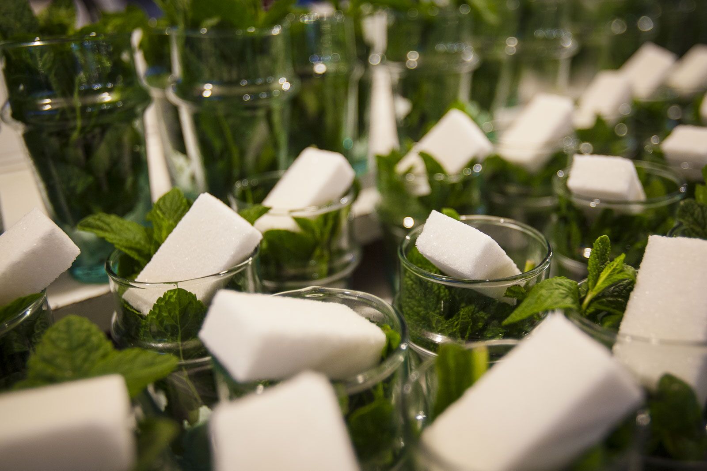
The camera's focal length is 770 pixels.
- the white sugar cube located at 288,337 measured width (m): 0.024
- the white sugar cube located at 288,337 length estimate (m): 0.055
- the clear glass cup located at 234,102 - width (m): 0.060
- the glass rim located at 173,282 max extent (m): 0.054
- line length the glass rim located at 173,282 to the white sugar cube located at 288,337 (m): 0.068
